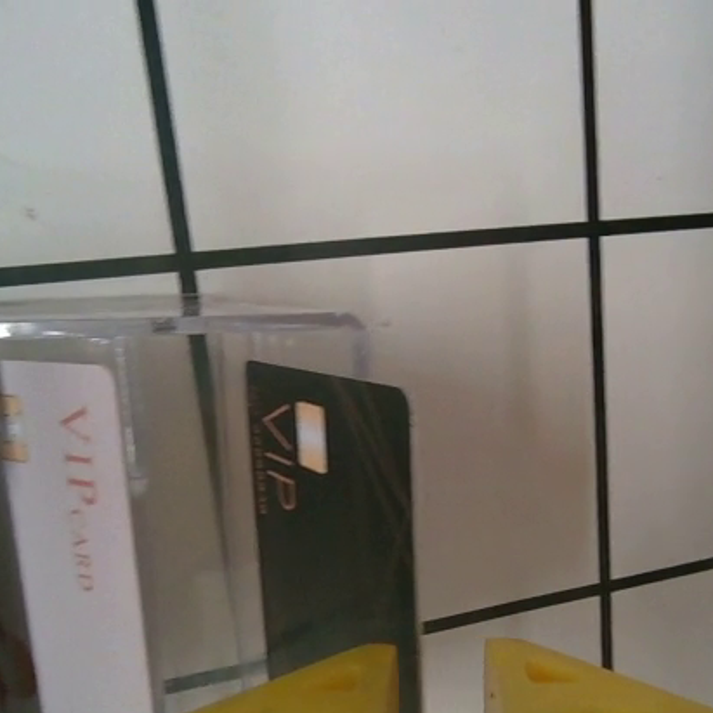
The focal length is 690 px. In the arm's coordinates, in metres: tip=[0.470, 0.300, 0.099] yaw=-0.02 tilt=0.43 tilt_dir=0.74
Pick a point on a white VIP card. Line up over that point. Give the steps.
White VIP card: at (71, 556)
Going straight down, the gripper lands at: (333, 510)
Gap right in the picture ≈ -0.051 m
Gap up in the picture ≈ 0.011 m, ignoring height (the point only appears below the landing spot because of the viewpoint)
Picture right, in the arm's axes = (cos(yaw), sin(yaw)) = (cos(-0.02), sin(-0.02)) = (1.000, -0.020)
Picture up, in the arm's axes = (-sin(yaw), cos(yaw)) = (0.020, 1.000)
Move = gap right * picture right + gap up * picture up = -0.051 * (1.000, -0.020) + 0.011 * (0.020, 1.000) = (-0.051, 0.012) m
Goal = tip + move = (0.470, 0.300) + (-0.051, 0.012) = (0.419, 0.312) m
Length of the move = sqrt((-0.051)^2 + 0.012^2) = 0.052 m
Lined up before moving (within 0.02 m)? 0.052 >= 0.02, so no
